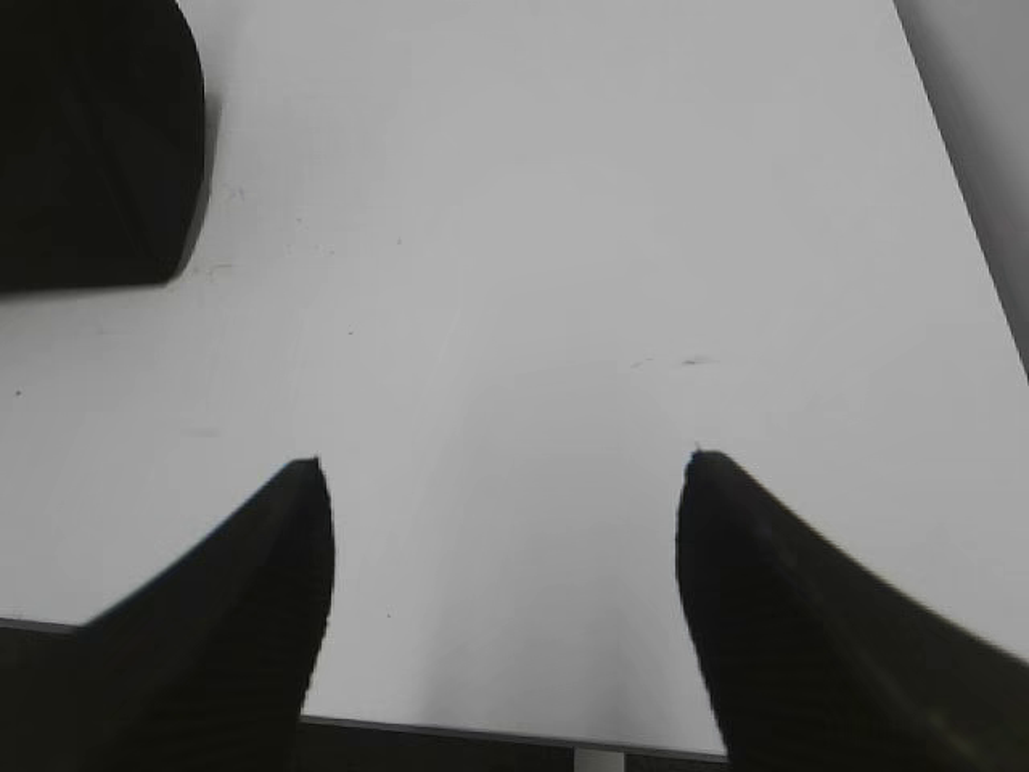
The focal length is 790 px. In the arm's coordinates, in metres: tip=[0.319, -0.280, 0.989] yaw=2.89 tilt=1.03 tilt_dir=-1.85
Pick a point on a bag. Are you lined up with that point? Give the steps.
Bag: at (89, 143)
Where the gripper would land if lowered vertically: (470, 738)
Gap right in the picture ≈ -0.162 m
Gap up in the picture ≈ 0.211 m
Picture right, in the arm's axes = (cos(yaw), sin(yaw)) = (cos(2.89), sin(2.89)) = (-0.969, 0.249)
Picture up, in the arm's axes = (-sin(yaw), cos(yaw)) = (-0.249, -0.969)
Move = gap right × picture right + gap up × picture up = -0.162 × (-0.969, 0.249) + 0.211 × (-0.249, -0.969) = (0.104, -0.245) m
Goal = tip + move = (0.319, -0.280) + (0.104, -0.245) = (0.423, -0.525) m
Distance to move = √(0.104² + (-0.245)²) = 0.266 m
Lined up (within 0.02 m)? 0.266 ≥ 0.02, so no
